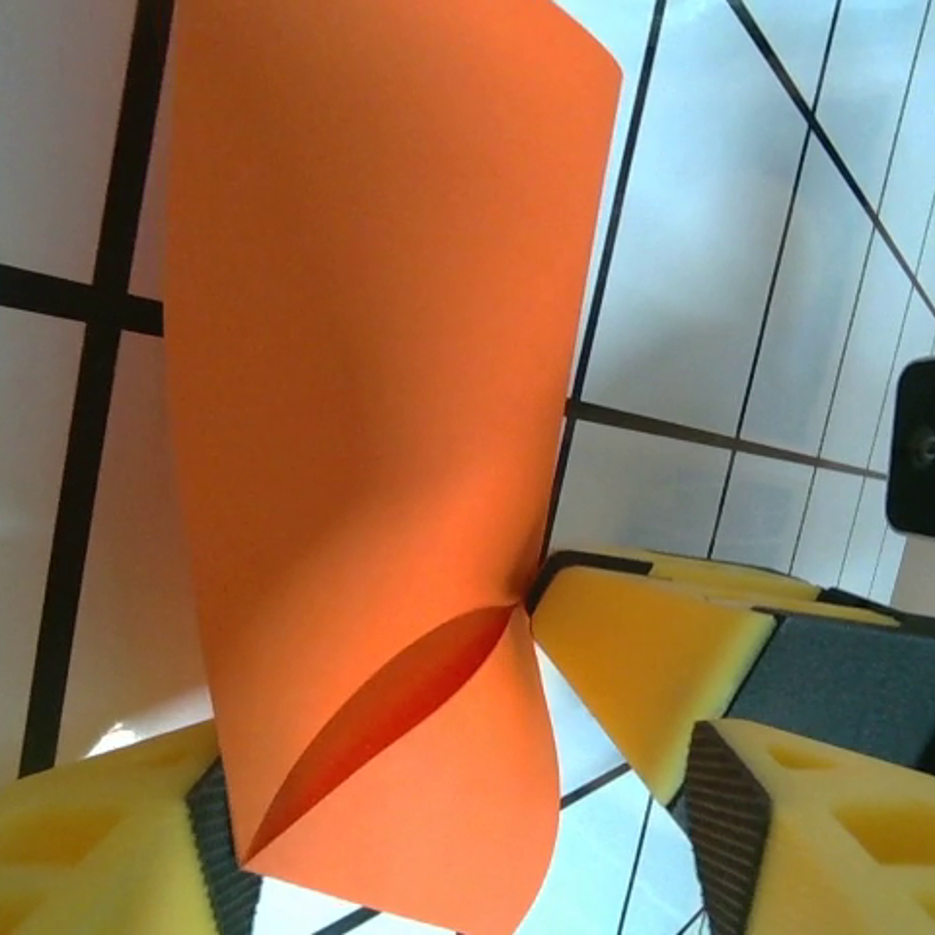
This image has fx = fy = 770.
Question: distance left right from fingers to the orange paper at <388, 164> (centimeters)? Tell me briefly.
Answer: Just about 1.2 centimeters to the left.

Question: how much further forward from the fingertips to the orange paper at <388, 164>
Measure in centimeters. Answer in a sentence.
Answer: I'd say 3.5 centimeters.

Question: Would the jaws have to travel up or down in the wrist-cam image to be aimed directly at the orange paper at <388, 164>? Answer in a sentence.
Answer: Move the hand up.

